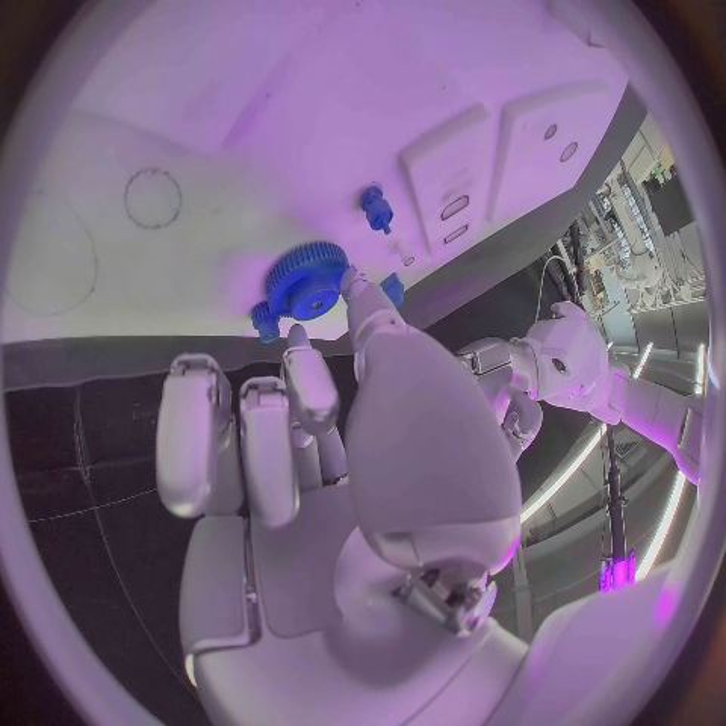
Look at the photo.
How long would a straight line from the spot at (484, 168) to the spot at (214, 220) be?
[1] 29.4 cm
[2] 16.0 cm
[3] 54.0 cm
2

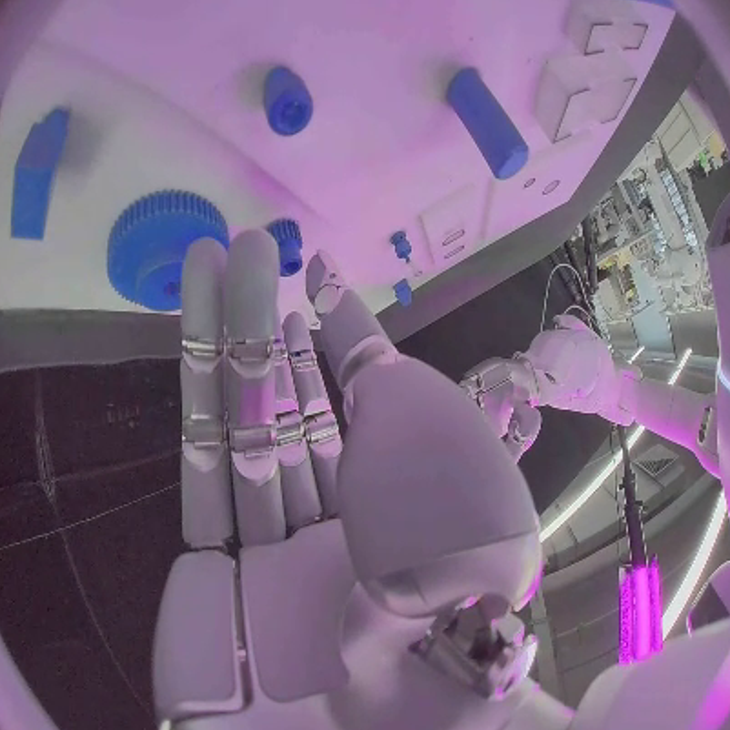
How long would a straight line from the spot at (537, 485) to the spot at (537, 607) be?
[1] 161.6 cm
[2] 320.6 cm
1

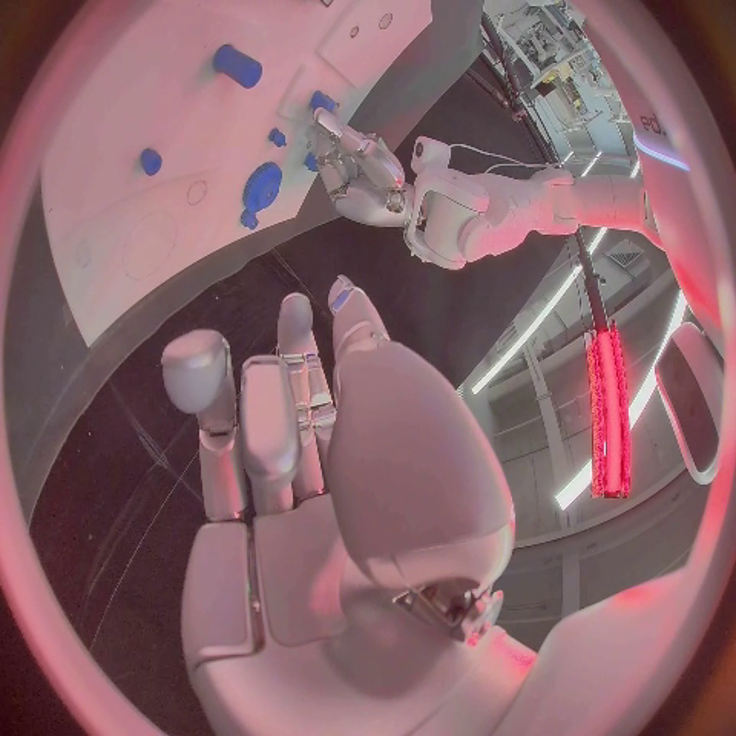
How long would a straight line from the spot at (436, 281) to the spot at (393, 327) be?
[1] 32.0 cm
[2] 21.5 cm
1

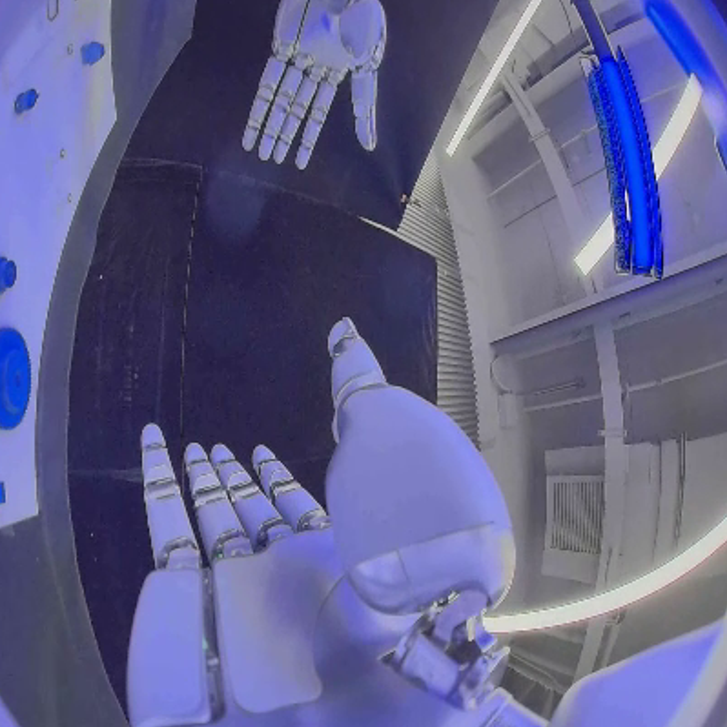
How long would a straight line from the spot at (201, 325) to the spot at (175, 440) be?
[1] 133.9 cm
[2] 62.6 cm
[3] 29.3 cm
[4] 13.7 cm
3

